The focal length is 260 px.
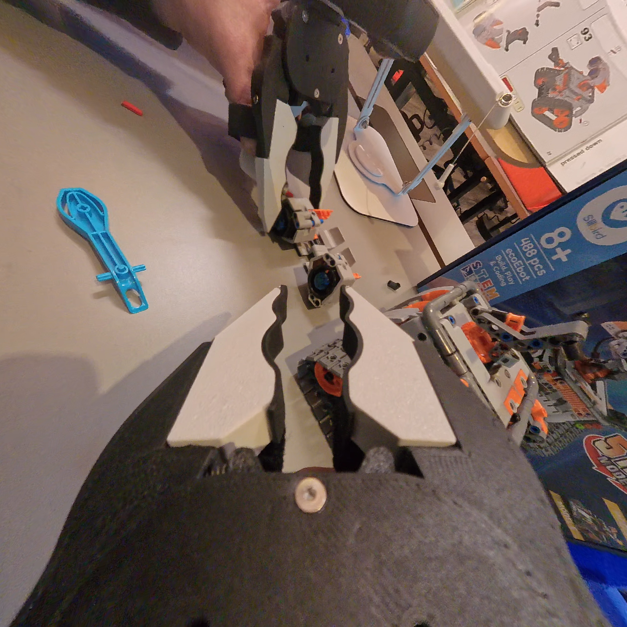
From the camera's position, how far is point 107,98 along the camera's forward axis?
234mm

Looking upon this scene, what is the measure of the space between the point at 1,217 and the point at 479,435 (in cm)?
26.9

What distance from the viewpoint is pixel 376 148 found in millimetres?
468

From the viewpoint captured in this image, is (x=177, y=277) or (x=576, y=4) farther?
(x=576, y=4)

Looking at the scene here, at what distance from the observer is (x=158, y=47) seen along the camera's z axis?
290 millimetres

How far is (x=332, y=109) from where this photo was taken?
23.8cm

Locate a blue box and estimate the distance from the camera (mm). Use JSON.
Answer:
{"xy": [559, 244], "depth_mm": 243}

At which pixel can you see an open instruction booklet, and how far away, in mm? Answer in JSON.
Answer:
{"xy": [559, 68], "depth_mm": 266}

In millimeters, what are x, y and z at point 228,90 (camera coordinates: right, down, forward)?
(-69, -183, 215)

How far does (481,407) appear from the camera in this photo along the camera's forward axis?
0.233 feet

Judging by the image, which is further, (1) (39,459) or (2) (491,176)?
(2) (491,176)

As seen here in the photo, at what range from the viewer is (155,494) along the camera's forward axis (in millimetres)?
52

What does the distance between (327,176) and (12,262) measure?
25.0 centimetres

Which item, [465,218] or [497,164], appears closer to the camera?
[497,164]

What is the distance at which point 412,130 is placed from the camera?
86.77 inches

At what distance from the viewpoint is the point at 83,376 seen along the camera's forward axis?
0.154 metres

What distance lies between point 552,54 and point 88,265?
46.4 centimetres

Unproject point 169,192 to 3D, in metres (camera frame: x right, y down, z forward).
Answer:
(-0.125, -0.105, 0.230)

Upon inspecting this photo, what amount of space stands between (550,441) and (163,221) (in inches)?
16.88

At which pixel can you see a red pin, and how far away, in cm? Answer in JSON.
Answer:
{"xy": [132, 107], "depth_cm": 23.8}
